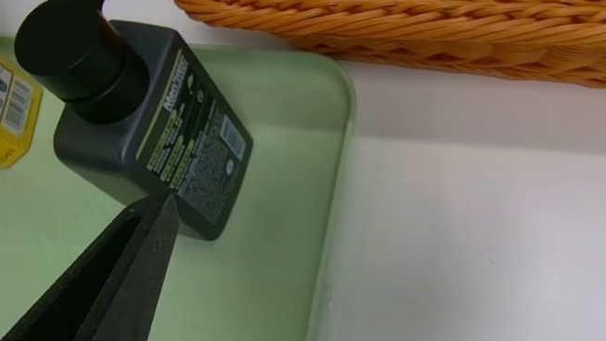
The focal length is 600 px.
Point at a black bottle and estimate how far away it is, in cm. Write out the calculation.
Pixel: (149, 135)
Opposite edges: (70, 167), (199, 64)
Size in pixels = sqrt((199 - 70)^2 + (167 - 64)^2) = 165 px
True size: about 6.8 cm
Depth = focal length * true size / size in pixels = 600 * 6.8 / 165 = 24.7 cm
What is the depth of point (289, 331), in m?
0.298
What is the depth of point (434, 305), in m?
0.294
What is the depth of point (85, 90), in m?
0.208
